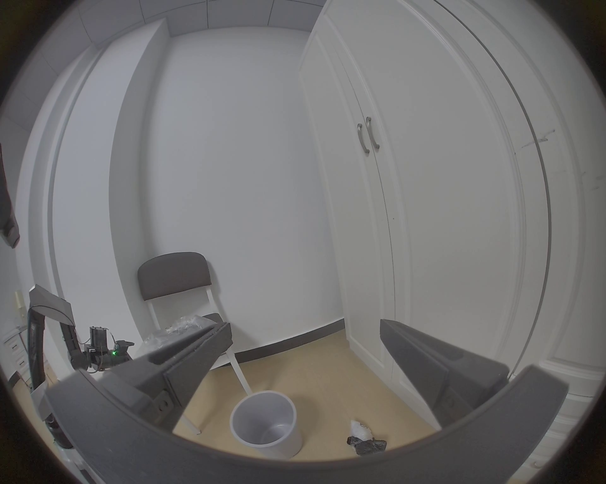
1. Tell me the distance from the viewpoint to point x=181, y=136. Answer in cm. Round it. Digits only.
75
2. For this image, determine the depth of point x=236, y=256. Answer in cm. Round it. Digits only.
90
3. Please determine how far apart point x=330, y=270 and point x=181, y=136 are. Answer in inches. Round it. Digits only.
52
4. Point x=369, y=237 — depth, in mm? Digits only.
558
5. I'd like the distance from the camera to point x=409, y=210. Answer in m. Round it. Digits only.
0.37
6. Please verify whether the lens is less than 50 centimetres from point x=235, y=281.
no
